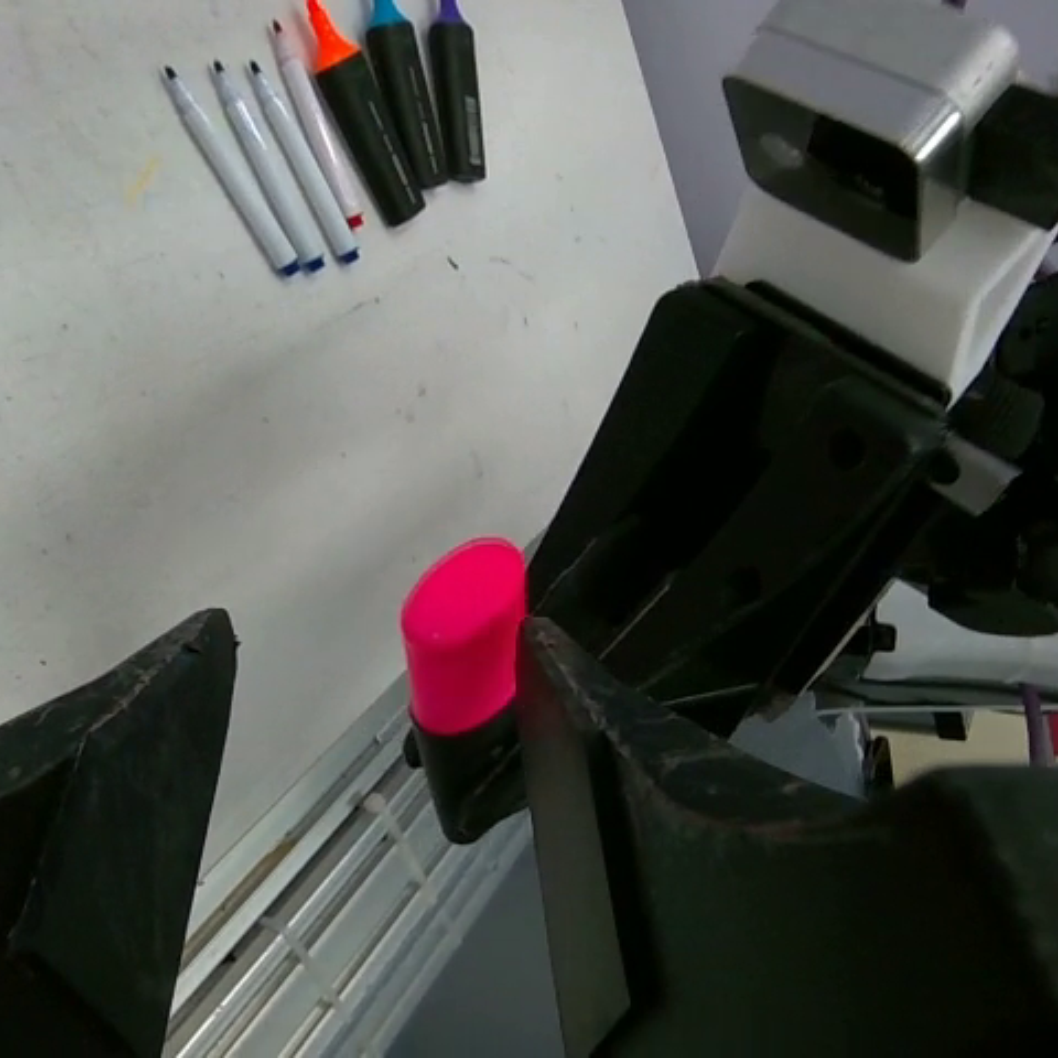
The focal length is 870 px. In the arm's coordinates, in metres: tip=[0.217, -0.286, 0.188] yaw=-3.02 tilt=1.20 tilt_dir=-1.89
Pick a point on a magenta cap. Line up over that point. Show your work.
Magenta cap: pixel (459, 618)
Where the gripper would land: (371, 634)
Error right in the image ≈ 0.006 m
Error up in the image ≈ 0.002 m
Image right, in the arm's axes = (cos(yaw), sin(yaw)) = (cos(-3.02), sin(-3.02)) = (-0.993, -0.121)
Image up, in the arm's axes = (-sin(yaw), cos(yaw)) = (0.121, -0.993)
Move = error right · image right + error up · image up = 0.006 · (-0.993, -0.121) + 0.002 · (0.121, -0.993) = (-0.006, -0.003) m
Goal = tip + move = (0.217, -0.286) + (-0.006, -0.003) = (0.211, -0.289) m
Distance to move = √((-0.006)² + (-0.003)²) = 0.007 m
Lined up before the move (within 0.02 m)? 0.007 < 0.02, so yes
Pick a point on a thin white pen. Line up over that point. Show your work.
Thin white pen: pixel (225, 164)
Where the gripper would land: (371, 634)
Error right in the image ≈ 0.077 m (measured in the arm's xy plane; from this camera angle, the point appears left of the landing spot)
Error up in the image ≈ 0.183 m
Image right, in the arm's axes = (cos(yaw), sin(yaw)) = (cos(-3.02), sin(-3.02)) = (-0.993, -0.121)
Image up, in the arm's axes = (-sin(yaw), cos(yaw)) = (0.121, -0.993)
Move = error right · image right + error up · image up = 0.077 · (-0.993, -0.121) + 0.183 · (0.121, -0.993) = (-0.054, -0.191) m
Goal = tip + move = (0.217, -0.286) + (-0.054, -0.191) = (0.163, -0.477) m
Distance to move = √((-0.054)² + (-0.191)²) = 0.198 m
Lined up before the move (within 0.02 m)? 0.198 ≥ 0.02, so no
